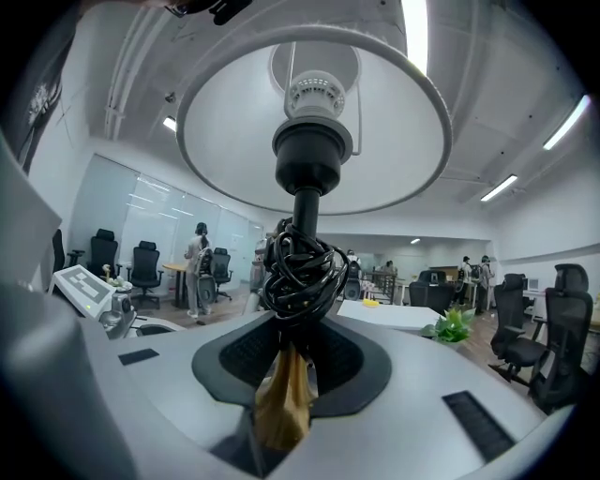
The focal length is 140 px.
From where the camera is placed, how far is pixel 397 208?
3660 millimetres

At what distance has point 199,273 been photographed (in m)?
1.881

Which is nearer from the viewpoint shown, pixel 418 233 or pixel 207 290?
pixel 207 290

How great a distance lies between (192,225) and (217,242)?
803mm

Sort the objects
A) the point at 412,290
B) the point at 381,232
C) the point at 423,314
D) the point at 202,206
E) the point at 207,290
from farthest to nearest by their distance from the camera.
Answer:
1. the point at 381,232
2. the point at 202,206
3. the point at 207,290
4. the point at 412,290
5. the point at 423,314

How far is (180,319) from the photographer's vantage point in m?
1.637

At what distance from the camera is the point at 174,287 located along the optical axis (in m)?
2.289

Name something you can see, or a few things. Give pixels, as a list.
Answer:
- small green plant (455, 325)

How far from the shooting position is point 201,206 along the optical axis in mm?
2985

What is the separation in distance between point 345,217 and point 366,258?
5.486ft

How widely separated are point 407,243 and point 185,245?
6419mm

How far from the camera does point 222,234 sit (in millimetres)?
3567

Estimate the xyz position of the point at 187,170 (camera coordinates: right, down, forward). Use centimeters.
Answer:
(-255.6, -159.0, 253.8)

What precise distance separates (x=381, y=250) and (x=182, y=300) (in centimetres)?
571.9

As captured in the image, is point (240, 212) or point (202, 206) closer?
point (202, 206)

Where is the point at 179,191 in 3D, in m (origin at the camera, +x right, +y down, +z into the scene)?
(-2.625, -1.057, 2.475)

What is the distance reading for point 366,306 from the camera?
120.6cm

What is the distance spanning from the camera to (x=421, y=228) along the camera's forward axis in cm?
333.5
